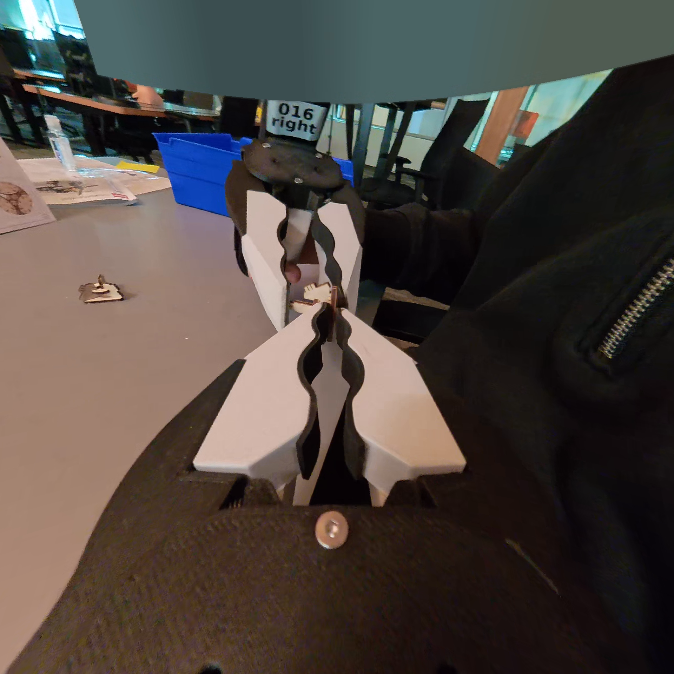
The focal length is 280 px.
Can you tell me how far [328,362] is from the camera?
0.823 feet

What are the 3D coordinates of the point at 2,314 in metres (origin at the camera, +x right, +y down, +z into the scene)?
(-0.273, -0.019, 0.231)

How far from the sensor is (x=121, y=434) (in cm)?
17.1

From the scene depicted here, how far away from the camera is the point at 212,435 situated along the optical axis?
0.071 metres

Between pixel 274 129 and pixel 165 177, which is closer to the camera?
pixel 274 129

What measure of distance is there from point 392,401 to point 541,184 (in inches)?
8.43

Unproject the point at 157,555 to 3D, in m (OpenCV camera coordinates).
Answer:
(-0.030, 0.036, 0.047)

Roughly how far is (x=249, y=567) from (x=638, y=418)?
16.2 cm

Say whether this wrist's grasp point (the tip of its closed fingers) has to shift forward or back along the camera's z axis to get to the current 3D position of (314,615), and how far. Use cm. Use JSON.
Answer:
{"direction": "back", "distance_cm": 11.2}

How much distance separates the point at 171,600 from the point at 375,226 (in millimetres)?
319

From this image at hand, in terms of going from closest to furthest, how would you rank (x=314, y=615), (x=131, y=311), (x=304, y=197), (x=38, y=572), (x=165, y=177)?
(x=314, y=615) → (x=38, y=572) → (x=304, y=197) → (x=131, y=311) → (x=165, y=177)

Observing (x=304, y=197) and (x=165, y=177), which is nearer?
(x=304, y=197)

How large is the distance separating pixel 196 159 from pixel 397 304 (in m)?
0.391

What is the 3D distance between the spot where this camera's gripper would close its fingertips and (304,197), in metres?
0.105

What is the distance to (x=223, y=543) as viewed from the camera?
0.158ft

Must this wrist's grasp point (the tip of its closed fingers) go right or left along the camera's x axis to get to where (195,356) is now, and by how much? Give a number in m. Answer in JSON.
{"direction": "left", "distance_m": 0.116}

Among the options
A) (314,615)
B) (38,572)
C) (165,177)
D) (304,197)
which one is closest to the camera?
(314,615)

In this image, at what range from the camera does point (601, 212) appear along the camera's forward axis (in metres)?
0.163

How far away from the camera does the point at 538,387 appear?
16.6 centimetres

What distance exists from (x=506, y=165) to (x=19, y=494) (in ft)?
1.418

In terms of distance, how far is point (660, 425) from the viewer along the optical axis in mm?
113

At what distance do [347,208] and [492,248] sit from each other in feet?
0.415

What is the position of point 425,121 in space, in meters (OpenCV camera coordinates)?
(1.523, -3.681, 4.841)

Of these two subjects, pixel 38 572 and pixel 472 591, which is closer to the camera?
pixel 472 591

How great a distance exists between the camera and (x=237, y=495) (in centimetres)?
6.0

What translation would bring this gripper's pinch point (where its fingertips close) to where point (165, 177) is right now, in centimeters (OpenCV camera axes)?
(-38.6, -34.6, 48.5)

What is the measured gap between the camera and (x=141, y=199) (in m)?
0.499
